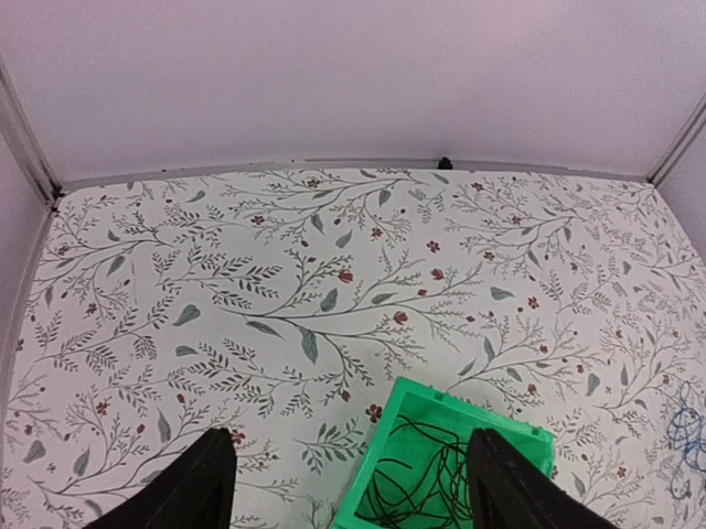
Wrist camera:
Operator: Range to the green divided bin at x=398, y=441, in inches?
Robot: Close to 12.2 in.
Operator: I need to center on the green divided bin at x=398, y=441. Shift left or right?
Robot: It's right for the green divided bin at x=398, y=441.
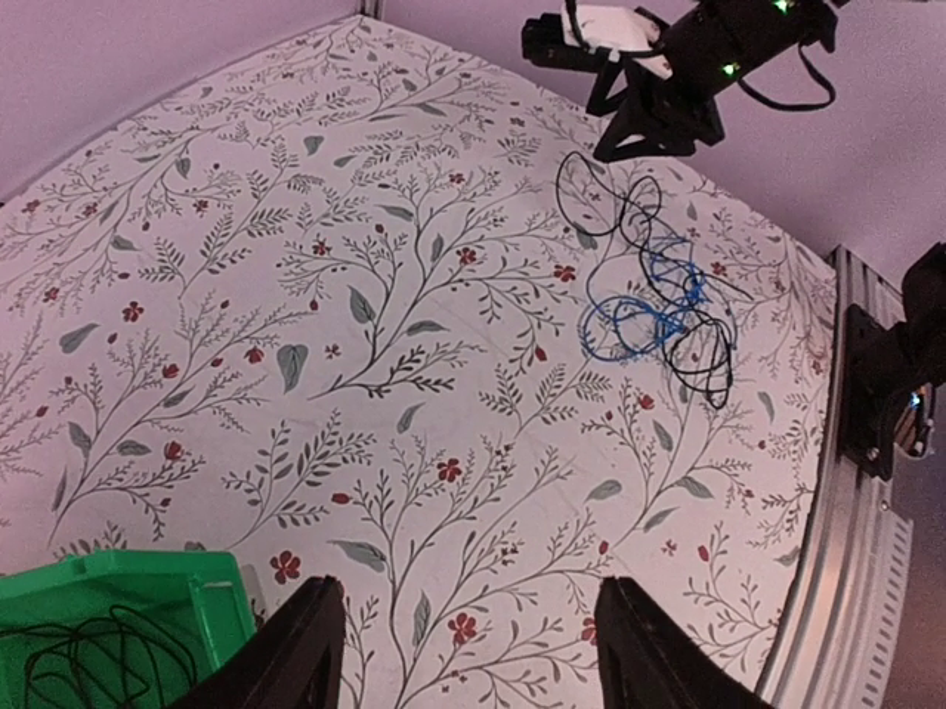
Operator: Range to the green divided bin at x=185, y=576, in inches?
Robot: Close to 7.0 in.
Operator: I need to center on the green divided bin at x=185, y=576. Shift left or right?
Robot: It's left for the green divided bin at x=185, y=576.
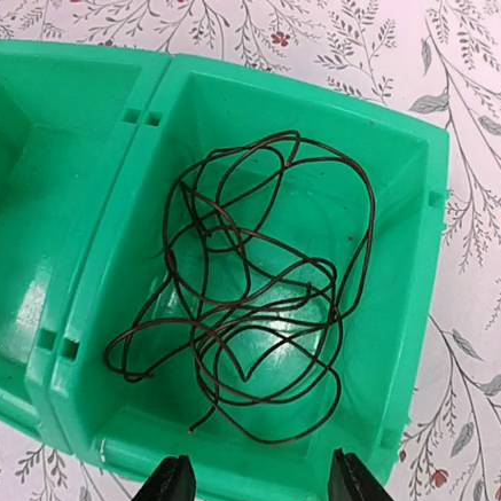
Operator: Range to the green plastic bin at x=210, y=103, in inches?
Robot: Close to 6.2 in.
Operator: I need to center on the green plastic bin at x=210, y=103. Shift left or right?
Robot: It's left for the green plastic bin at x=210, y=103.
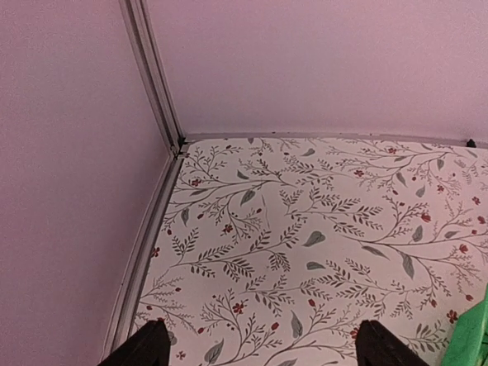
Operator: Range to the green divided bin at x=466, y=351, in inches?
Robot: Close to 7.3 in.
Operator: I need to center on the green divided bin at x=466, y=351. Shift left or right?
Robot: It's right for the green divided bin at x=466, y=351.
